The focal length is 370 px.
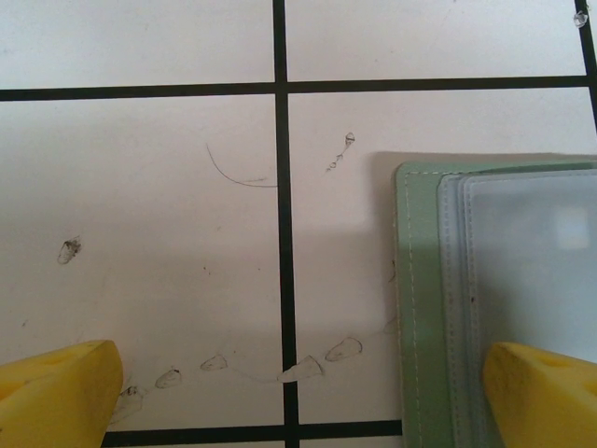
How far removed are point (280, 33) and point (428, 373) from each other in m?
0.11

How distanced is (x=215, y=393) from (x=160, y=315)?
1.04 inches

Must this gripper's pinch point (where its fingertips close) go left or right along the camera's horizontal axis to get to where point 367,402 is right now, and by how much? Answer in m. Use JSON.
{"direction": "right", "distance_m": 0.018}

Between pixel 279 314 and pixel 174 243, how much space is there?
3.6 centimetres

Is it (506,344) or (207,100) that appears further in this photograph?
(207,100)

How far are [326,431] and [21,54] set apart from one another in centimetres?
14.6

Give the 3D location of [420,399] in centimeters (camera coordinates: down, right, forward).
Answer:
(4.7, 3.3, 9.9)

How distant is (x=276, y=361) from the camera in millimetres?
102

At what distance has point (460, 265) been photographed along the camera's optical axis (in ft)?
0.33

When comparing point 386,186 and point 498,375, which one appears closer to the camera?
point 498,375

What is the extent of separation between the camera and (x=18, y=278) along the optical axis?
0.342 ft

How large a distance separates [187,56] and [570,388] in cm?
12.9

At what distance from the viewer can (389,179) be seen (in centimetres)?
11.1

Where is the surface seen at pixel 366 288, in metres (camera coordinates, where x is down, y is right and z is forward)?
(0.018, 0.020, 0.105)

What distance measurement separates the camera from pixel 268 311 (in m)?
0.10

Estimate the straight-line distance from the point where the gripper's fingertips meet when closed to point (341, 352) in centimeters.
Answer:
1.4

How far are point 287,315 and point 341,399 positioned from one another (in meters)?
0.03

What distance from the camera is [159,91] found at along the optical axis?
0.374ft

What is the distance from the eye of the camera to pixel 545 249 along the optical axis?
0.10 metres

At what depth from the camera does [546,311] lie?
99 mm

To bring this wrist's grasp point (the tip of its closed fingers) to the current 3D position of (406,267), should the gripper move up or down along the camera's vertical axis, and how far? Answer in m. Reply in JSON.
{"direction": "up", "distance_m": 0.023}

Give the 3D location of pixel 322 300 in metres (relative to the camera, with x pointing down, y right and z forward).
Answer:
(0.021, 0.007, 0.105)

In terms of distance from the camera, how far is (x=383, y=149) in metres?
0.11

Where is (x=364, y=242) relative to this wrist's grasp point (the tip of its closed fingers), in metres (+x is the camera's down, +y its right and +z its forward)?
(-0.030, 0.018, 0.014)

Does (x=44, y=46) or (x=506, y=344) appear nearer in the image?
(x=506, y=344)
